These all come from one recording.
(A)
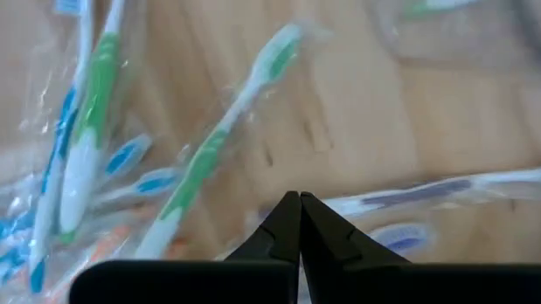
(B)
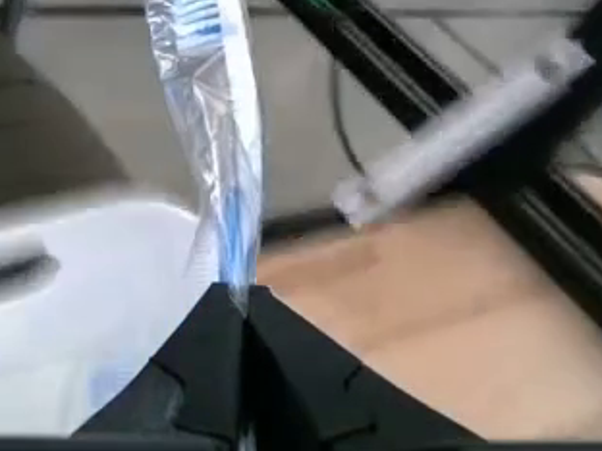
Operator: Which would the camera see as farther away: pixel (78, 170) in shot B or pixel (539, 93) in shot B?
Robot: pixel (78, 170) in shot B
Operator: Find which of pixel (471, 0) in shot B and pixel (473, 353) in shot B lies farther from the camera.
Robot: pixel (471, 0) in shot B
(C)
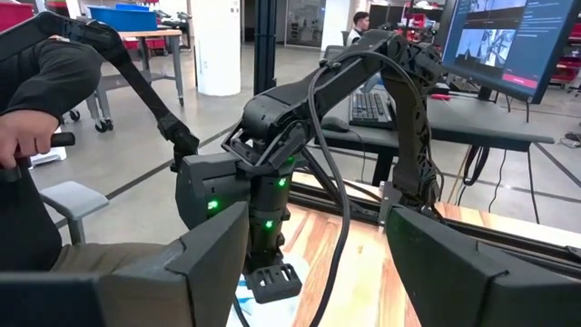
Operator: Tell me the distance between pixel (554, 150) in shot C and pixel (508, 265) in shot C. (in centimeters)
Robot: 468.7 centimeters
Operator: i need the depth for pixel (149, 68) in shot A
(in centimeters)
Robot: 16.1 centimeters
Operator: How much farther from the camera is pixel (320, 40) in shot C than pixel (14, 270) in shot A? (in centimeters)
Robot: 558.0 centimeters
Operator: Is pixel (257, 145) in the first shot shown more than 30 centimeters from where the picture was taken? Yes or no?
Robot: no
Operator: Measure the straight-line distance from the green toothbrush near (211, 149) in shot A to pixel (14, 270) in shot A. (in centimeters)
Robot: 14.4 centimeters
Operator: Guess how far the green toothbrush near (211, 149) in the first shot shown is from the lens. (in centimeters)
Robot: 16.5 centimeters
